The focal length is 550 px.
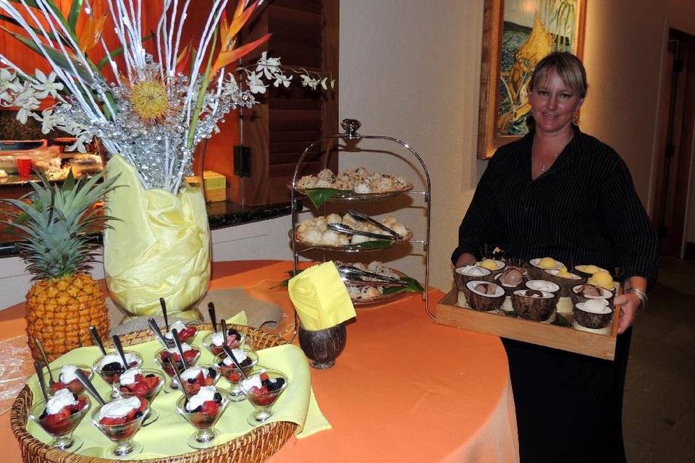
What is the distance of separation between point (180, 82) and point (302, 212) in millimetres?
1525

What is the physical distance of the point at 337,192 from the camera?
1.60 metres

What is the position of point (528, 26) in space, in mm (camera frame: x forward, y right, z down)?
(3988, 1304, -1475)

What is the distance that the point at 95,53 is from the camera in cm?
419

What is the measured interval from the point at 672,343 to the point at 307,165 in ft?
9.27

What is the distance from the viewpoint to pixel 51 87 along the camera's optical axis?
119 cm

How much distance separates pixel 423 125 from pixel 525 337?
7.18ft

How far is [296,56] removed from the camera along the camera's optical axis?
2.50 m

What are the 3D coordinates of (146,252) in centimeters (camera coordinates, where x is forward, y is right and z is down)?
(127, -46, 5)

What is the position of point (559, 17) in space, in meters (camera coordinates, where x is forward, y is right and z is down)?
(4.31, 1.65, -1.66)

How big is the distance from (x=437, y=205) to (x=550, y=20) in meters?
1.80

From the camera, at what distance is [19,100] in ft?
3.90

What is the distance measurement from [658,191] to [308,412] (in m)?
6.69

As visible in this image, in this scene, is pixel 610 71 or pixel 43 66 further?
pixel 610 71

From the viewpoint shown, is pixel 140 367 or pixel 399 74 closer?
pixel 140 367

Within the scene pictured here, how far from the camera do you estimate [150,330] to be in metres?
1.23

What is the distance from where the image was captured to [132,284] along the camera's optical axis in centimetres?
129

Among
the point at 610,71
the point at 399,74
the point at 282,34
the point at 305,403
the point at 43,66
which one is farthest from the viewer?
the point at 610,71

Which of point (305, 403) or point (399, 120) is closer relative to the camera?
point (305, 403)

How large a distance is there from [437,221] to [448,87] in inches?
34.1

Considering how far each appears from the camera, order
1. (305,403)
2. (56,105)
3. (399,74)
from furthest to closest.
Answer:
(399,74) → (56,105) → (305,403)

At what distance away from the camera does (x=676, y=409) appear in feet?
9.43

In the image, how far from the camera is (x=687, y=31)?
6.31 metres
